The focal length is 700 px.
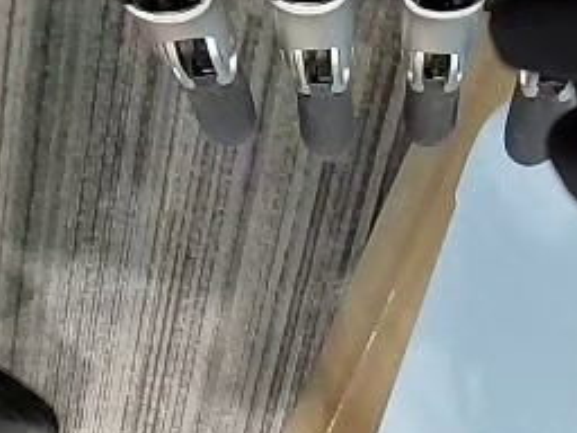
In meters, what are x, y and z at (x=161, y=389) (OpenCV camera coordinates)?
(-0.116, 0.160, 0.653)

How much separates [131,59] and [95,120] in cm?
5.4

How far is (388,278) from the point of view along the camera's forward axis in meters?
0.602

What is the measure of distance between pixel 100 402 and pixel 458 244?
0.389 meters

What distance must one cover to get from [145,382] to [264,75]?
0.293m

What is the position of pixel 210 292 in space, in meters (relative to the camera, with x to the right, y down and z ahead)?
(-0.068, 0.068, 0.633)

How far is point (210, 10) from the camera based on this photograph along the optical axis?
0.447ft

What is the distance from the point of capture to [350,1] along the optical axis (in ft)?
0.491

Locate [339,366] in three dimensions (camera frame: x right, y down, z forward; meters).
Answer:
(0.047, 0.138, 0.636)

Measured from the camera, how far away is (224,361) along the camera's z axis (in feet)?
2.156

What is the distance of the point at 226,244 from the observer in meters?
0.623

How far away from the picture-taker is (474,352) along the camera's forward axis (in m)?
0.365

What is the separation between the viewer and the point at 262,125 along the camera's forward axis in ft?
1.963

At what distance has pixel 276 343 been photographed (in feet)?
2.177

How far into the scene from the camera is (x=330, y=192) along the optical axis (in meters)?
0.628
